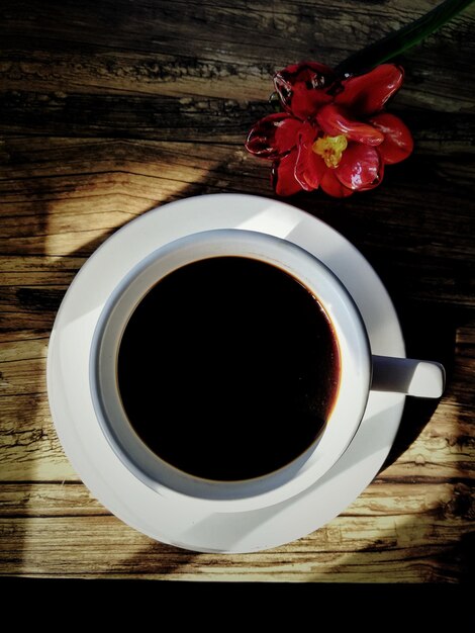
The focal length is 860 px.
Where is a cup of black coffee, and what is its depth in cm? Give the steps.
Pixel: (235, 369)
Endpoints: (90, 369), (442, 369)
Apparent size = 442 - 90 = 352 px
Actual size ≈ 14.2 cm
Distance from the camera = focal length * actual size / apparent size = 860 * 14.2 / 352 = 34.7 cm
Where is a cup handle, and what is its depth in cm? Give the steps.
Pixel: (408, 376)
Endpoints: (373, 371), (445, 381)
Apparent size = sqrt((445 - 373)^2 + (381 - 371)^2) = 73 px
Actual size ≈ 2.7 cm
Distance from the camera = focal length * actual size / apparent size = 860 * 2.7 / 73 = 31.8 cm
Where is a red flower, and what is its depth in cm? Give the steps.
Pixel: (330, 130)
Endpoints: (250, 151), (395, 116)
Apparent size = sqrt((395 - 250)^2 + (151 - 116)^2) = 149 px
Actual size ≈ 5.9 cm
Distance from the camera = focal length * actual size / apparent size = 860 * 5.9 / 149 = 34.1 cm
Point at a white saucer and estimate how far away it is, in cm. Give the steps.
Pixel: (99, 449)
Endpoints: (187, 200), (242, 549)
Apparent size = sqrt((242 - 187)^2 + (549 - 200)^2) = 353 px
Actual size ≈ 14.3 cm
Distance from the camera = focal length * actual size / apparent size = 860 * 14.3 / 353 = 34.8 cm
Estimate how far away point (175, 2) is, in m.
0.377
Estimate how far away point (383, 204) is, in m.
0.380
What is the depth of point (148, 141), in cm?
37.5
